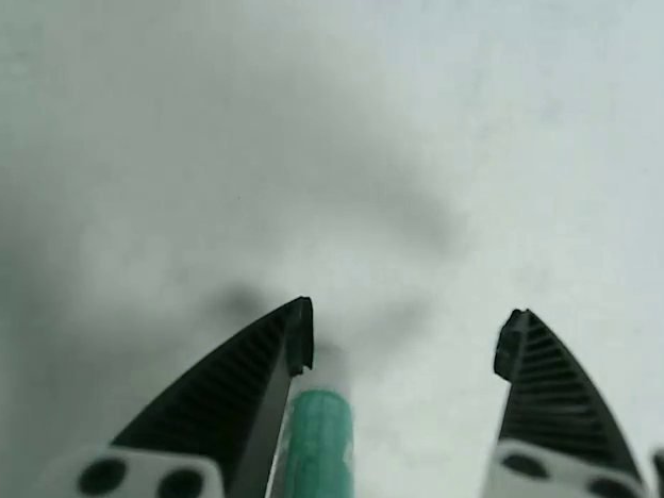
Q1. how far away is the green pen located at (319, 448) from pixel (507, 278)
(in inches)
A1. 3.1 inches.

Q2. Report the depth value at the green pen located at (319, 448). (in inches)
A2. 5.7 inches.

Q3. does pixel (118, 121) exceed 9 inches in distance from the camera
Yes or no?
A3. No.

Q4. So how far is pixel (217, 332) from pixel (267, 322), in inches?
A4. 1.6 inches.

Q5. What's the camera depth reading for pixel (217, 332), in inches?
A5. 6.1 inches.

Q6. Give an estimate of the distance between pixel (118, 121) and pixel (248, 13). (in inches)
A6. 1.9 inches.

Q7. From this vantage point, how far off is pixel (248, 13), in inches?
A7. 5.2 inches.

